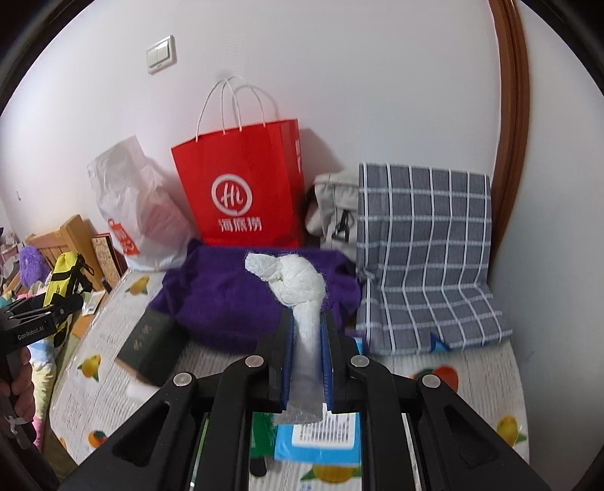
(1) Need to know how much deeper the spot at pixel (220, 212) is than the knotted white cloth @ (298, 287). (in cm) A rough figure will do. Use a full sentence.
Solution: The extra depth of the spot at pixel (220, 212) over the knotted white cloth @ (298, 287) is 32 centimeters.
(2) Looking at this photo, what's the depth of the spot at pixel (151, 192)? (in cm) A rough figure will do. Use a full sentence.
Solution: The z-distance from the camera to the spot at pixel (151, 192) is 40 centimeters.
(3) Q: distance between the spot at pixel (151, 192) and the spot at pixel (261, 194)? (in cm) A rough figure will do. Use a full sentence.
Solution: Going straight from the spot at pixel (151, 192) to the spot at pixel (261, 194) covers 25 centimeters.
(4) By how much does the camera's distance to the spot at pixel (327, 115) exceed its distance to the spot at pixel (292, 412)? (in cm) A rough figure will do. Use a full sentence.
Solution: Along the optical axis, the spot at pixel (327, 115) is offset behind the spot at pixel (292, 412) by 32 centimeters.
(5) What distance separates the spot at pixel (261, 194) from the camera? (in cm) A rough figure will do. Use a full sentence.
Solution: The depth at the spot at pixel (261, 194) is 40 centimeters.
